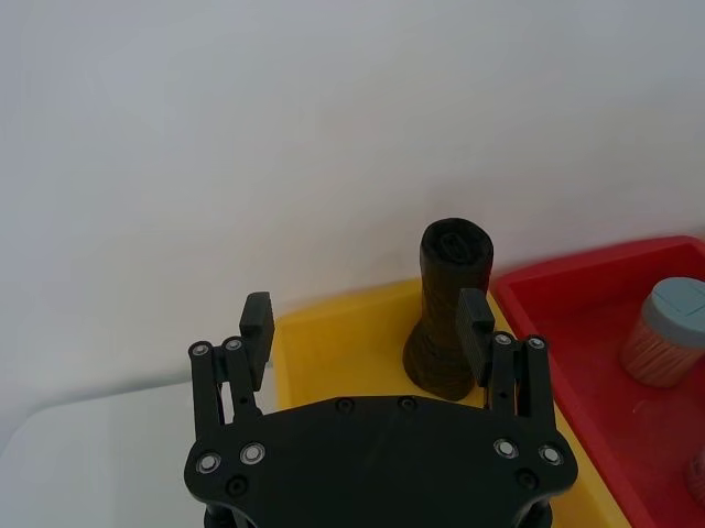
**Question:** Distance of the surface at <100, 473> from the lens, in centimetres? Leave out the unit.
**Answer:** 35.9

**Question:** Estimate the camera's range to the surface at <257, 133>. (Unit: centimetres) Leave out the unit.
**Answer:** 26.4

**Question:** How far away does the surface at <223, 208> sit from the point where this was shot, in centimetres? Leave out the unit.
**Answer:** 29.9

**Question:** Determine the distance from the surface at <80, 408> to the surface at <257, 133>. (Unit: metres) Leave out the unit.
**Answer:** 0.312

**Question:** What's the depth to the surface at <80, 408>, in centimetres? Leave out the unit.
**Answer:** 39.2

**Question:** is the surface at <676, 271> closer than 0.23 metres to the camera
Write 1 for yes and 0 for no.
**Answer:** 0

